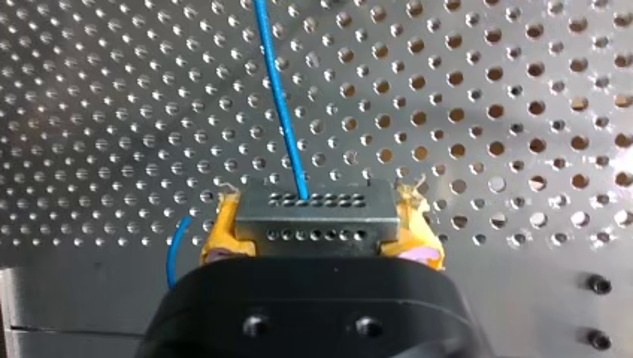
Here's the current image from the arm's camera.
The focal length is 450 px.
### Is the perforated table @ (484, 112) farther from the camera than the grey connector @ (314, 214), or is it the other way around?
the perforated table

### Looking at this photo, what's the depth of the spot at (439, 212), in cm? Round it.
approx. 25 centimeters

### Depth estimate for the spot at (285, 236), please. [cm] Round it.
approx. 12 centimeters

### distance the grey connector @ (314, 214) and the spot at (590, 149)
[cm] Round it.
approx. 18 centimeters

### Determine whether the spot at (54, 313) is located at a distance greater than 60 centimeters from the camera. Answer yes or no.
no

